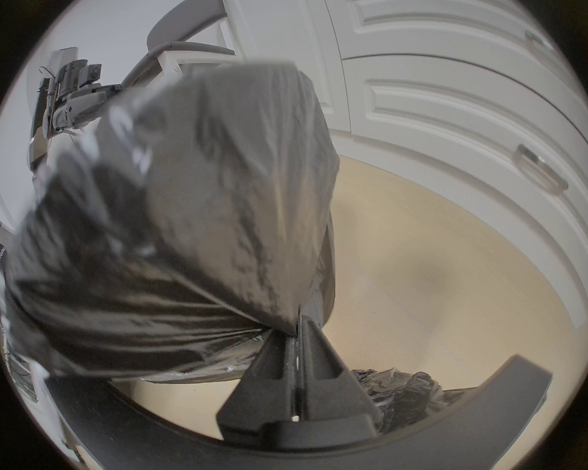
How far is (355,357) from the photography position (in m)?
0.16

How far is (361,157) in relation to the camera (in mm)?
391

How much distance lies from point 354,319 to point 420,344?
0.10 metres

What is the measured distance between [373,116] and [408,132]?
0.280ft

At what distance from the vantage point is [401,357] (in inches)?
5.50

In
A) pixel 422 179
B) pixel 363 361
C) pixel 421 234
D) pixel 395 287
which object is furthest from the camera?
pixel 422 179

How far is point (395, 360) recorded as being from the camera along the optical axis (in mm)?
140

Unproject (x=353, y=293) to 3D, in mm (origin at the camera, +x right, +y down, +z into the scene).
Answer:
(85, 83, 211)

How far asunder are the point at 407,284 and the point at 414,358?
101 mm

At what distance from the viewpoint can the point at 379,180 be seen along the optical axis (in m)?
0.34

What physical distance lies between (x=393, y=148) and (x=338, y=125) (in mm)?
161

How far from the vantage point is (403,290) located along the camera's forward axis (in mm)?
190

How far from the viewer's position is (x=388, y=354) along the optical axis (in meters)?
0.15

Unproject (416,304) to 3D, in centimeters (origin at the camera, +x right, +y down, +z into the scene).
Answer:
(16.7, 9.4, 17.3)

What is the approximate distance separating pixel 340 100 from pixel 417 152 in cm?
21.6

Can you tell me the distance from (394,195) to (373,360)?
30.5cm

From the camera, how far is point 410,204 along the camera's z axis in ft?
0.90

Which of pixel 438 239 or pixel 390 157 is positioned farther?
pixel 390 157

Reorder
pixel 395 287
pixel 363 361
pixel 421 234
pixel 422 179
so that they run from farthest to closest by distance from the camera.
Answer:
pixel 422 179 > pixel 421 234 > pixel 395 287 > pixel 363 361

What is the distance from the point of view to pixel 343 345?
0.564 ft

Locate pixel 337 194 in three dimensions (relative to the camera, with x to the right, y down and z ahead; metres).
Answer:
(0.097, -0.092, 0.346)

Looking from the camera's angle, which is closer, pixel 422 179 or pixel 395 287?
pixel 395 287

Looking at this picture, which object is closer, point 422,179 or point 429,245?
point 429,245
